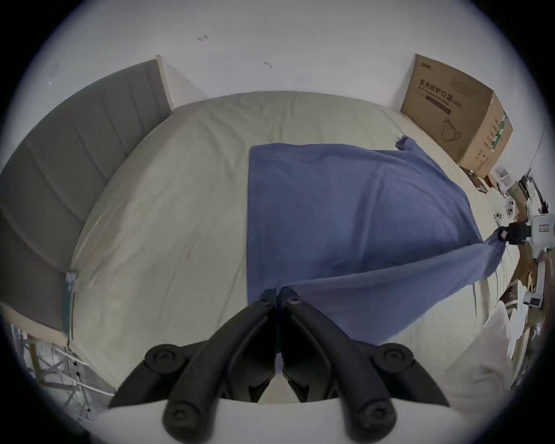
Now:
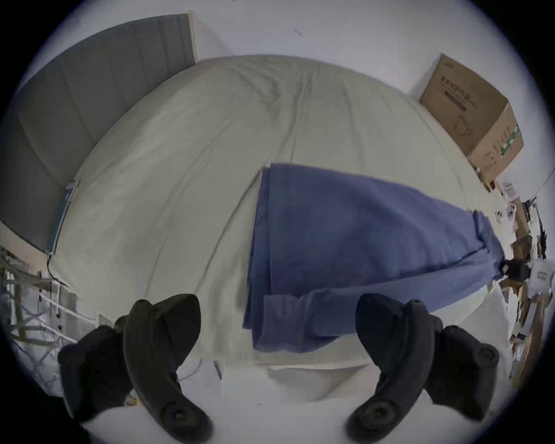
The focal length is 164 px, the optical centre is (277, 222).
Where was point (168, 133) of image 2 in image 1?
[142, 240]
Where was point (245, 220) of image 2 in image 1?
hidden
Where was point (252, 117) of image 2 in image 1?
[215, 216]
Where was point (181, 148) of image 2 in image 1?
[156, 264]
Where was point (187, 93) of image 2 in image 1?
[156, 172]
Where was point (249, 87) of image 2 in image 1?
[214, 159]
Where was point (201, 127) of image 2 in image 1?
[169, 235]
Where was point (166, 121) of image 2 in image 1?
[138, 219]
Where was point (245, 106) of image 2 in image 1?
[208, 196]
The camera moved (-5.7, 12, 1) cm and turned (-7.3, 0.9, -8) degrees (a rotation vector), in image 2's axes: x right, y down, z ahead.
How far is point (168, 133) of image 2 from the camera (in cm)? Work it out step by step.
In image 1: (142, 240)
Lens distortion: too large to triangulate
Depth ≈ 21.2 cm
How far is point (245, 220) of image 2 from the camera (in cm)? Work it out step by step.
In image 1: hidden, so can't triangulate
Depth ≈ 15.7 cm
